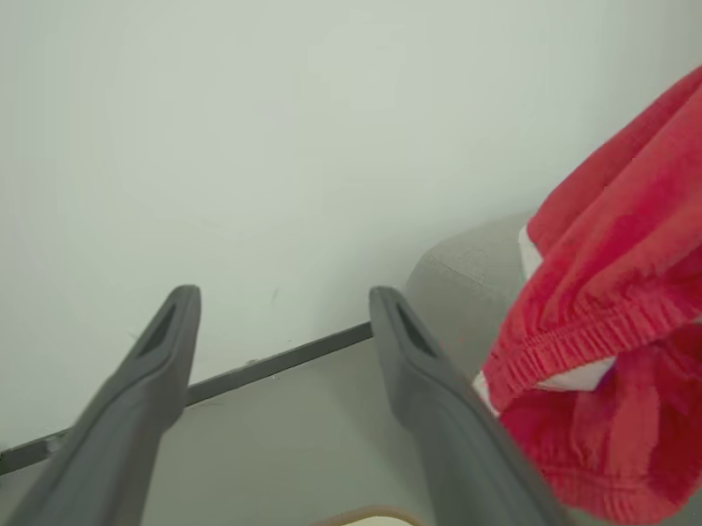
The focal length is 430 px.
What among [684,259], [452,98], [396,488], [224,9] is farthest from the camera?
[452,98]

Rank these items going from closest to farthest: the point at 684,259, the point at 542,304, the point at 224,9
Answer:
the point at 684,259 < the point at 542,304 < the point at 224,9

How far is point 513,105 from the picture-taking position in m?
1.032

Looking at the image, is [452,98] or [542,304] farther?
[452,98]

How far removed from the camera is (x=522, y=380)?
17.7 centimetres

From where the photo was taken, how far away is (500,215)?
1.157 m

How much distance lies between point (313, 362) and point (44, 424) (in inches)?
23.00

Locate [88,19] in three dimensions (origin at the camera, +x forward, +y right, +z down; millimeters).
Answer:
(563, -373, -352)

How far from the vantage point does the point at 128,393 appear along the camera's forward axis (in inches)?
2.73

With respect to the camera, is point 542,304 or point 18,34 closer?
point 542,304

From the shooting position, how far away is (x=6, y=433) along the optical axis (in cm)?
71.8

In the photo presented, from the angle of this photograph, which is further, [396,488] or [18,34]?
[396,488]

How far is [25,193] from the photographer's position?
604 millimetres

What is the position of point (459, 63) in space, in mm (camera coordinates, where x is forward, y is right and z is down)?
(913, 222, -411)

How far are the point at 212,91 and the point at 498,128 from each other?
0.668m

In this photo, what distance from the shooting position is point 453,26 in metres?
0.868

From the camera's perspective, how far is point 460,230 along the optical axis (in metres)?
1.097

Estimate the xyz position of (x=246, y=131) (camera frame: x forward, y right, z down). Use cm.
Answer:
(74.6, -18.4, -23.5)

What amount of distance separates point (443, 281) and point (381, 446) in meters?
0.358

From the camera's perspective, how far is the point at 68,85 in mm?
581

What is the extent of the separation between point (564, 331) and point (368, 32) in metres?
0.762

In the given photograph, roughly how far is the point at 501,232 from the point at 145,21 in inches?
25.49

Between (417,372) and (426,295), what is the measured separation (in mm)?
661
